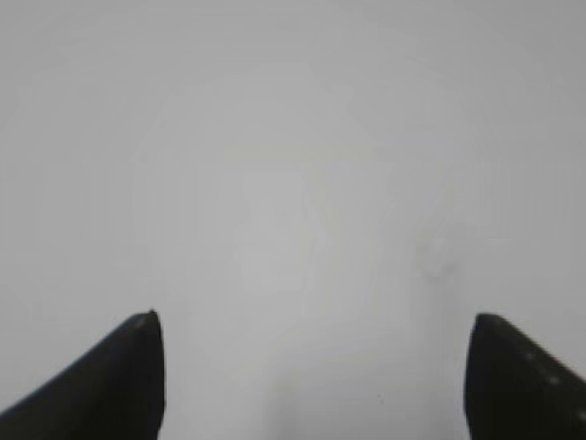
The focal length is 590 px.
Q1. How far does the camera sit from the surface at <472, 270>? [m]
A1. 0.28 m

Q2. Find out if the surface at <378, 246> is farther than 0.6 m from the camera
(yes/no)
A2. no

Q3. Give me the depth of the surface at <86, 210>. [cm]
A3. 30 cm

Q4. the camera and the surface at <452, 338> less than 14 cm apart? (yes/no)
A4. no

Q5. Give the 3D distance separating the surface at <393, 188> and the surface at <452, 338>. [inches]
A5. 3 in

